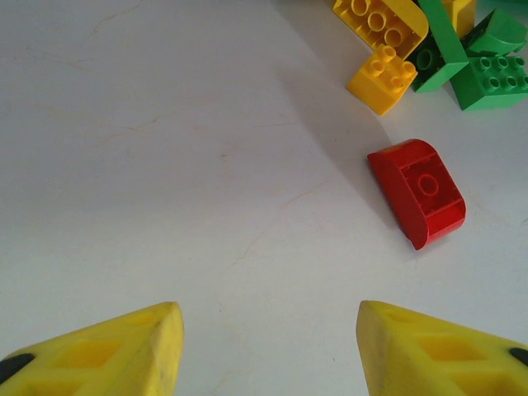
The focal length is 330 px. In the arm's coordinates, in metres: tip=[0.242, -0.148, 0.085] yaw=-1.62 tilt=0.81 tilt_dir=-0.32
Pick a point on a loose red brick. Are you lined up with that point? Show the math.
Loose red brick: pixel (419, 190)
Going straight down, the gripper lands at: (231, 314)
Offset right in the picture ~ 0.101 m
Offset up in the picture ~ 0.064 m
Picture right, in the arm's axes = (cos(yaw), sin(yaw)) = (cos(-1.62), sin(-1.62)) = (-0.049, -0.999)
Picture up, in the arm's axes = (-sin(yaw), cos(yaw)) = (0.999, -0.049)
Move = offset right * picture right + offset up * picture up = 0.101 * (-0.049, -0.999) + 0.064 * (0.999, -0.049) = (0.059, -0.104) m
Goal = tip + move = (0.242, -0.148) + (0.059, -0.104) = (0.301, -0.252) m
Length of the move = sqrt(0.059**2 + (-0.104)**2) = 0.120 m
Lined up (within 0.02 m)? 0.120 >= 0.02, so no
